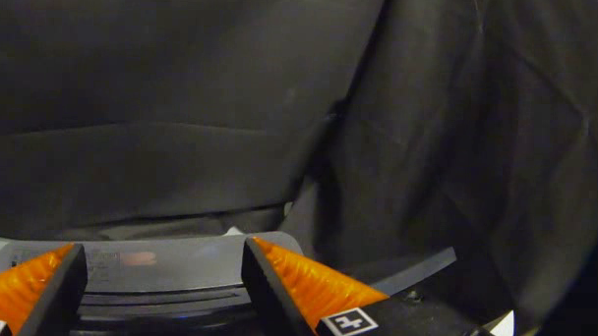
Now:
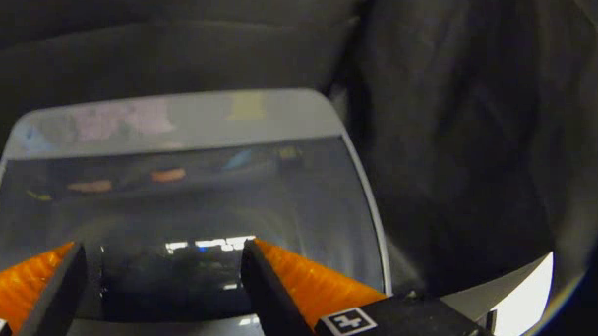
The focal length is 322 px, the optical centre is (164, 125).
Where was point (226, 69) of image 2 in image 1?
[199, 167]
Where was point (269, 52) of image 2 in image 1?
[243, 151]
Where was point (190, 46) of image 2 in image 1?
[165, 146]
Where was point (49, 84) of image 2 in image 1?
[22, 173]
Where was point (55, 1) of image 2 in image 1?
[34, 96]
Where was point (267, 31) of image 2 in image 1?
[242, 132]
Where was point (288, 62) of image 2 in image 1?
[261, 159]
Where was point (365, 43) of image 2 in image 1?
[339, 139]
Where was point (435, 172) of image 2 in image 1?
[400, 261]
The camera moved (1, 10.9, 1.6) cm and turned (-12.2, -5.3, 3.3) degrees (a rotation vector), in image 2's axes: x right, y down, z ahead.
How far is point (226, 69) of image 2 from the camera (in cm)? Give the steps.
Match in image 1: (199, 167)
Lens distortion: too large to triangulate
Estimated depth ~ 82.3 cm
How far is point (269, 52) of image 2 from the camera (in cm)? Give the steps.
Match in image 1: (243, 151)
Lens distortion: too large to triangulate
Estimated depth ~ 79.9 cm
